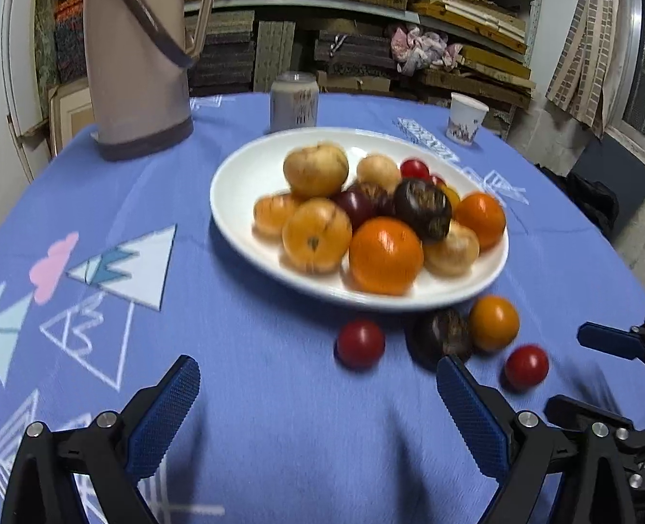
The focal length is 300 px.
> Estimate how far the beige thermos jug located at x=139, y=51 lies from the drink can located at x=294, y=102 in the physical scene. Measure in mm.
~217 millimetres
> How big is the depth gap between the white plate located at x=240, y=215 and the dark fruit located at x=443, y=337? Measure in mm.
~72 millimetres
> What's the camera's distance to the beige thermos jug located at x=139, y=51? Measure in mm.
~243 millimetres
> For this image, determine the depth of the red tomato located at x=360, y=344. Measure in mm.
~153 millimetres
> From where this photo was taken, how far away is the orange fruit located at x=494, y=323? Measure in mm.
~159 millimetres
